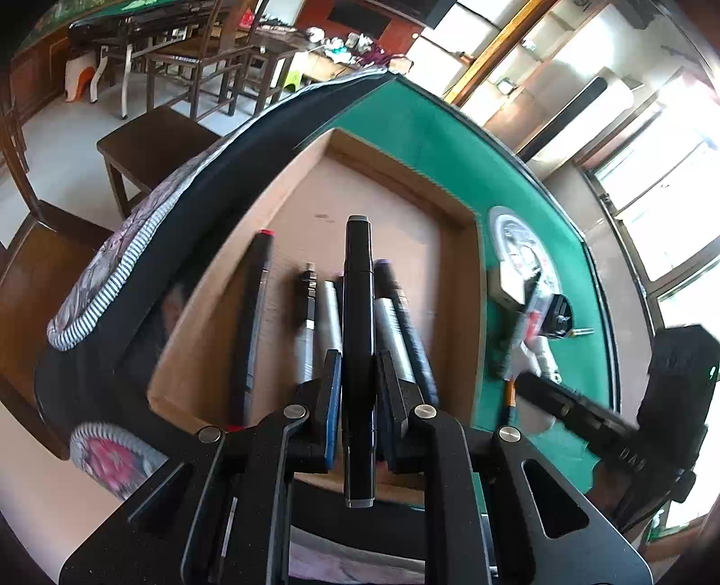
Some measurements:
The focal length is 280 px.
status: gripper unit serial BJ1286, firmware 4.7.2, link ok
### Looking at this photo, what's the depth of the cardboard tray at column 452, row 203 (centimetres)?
29.1 cm

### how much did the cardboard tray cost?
Can't tell from a photo

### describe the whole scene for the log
A black gripper holds a dark pen upright over a shallow cardboard tray with several pens and markers in it. The tray sits on a table with a green and black surface, with more small items to the right. Wooden chairs and a cluttered table are in the background, and bright windows are on the right.

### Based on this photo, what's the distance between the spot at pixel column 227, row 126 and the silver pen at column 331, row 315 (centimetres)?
152.6 cm

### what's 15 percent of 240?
15 percent of 240 is 36.

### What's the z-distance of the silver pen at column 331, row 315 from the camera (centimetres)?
18.8 cm

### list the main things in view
Gripper, pens, cardboard tray, table, wooden chairs, windows

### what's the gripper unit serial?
The gripper unit serial is BJ1286.

